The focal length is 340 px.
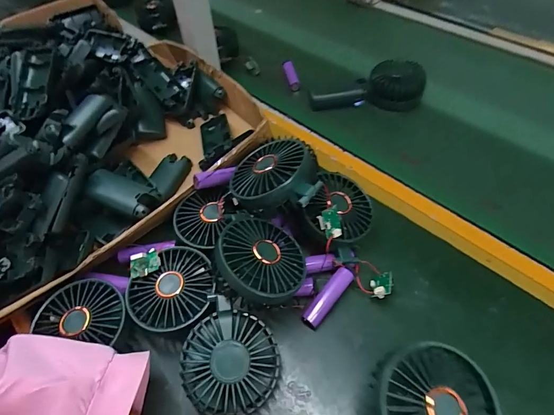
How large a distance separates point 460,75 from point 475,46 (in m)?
0.058

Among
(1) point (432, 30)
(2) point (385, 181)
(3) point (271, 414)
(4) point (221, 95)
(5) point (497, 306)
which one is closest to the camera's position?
(3) point (271, 414)

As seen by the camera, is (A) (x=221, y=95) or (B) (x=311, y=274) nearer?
(B) (x=311, y=274)

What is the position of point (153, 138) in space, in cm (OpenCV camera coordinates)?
(-18.3, -10.2, 51.0)

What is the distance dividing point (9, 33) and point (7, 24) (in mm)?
39

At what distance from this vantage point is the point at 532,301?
0.348m

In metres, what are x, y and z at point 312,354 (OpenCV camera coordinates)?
(0.035, 0.143, 0.334)

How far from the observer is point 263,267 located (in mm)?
309

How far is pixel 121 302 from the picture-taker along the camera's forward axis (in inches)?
13.08

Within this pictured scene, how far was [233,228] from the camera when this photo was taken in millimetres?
325

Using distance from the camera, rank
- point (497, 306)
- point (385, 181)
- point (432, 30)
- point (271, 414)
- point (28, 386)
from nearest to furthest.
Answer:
point (28, 386) < point (271, 414) < point (497, 306) < point (385, 181) < point (432, 30)

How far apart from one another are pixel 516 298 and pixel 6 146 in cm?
55.6

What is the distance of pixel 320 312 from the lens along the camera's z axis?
34.4 centimetres

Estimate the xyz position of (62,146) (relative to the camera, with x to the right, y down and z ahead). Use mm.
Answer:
(-239, -68, 382)

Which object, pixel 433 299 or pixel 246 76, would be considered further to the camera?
pixel 246 76

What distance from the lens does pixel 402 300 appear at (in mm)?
356

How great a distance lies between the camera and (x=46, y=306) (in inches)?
13.08

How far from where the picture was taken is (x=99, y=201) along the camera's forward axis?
39.3 centimetres

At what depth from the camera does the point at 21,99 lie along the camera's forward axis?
16.93 inches

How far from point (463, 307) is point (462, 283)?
0.099 feet

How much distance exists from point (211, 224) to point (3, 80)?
355 mm

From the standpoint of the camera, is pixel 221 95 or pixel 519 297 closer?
pixel 519 297

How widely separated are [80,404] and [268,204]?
8.46 inches
